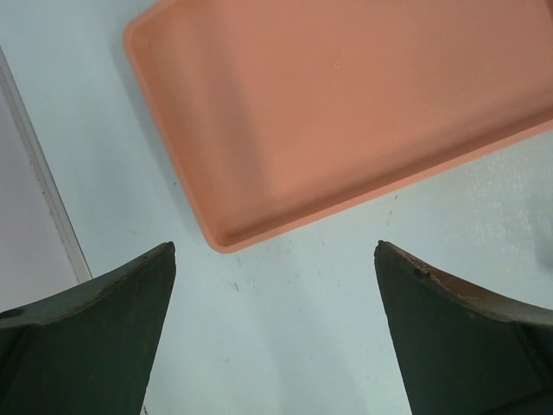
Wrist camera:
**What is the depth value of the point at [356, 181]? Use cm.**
30.0 cm, roughly.

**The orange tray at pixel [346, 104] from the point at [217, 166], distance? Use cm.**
About 13.2 cm.

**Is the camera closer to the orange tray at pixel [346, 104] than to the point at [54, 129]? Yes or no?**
yes

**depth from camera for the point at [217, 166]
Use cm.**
32.4 cm or so.

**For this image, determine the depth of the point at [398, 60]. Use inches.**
Around 10.9 in.

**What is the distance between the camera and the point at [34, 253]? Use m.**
0.409 m from the camera.

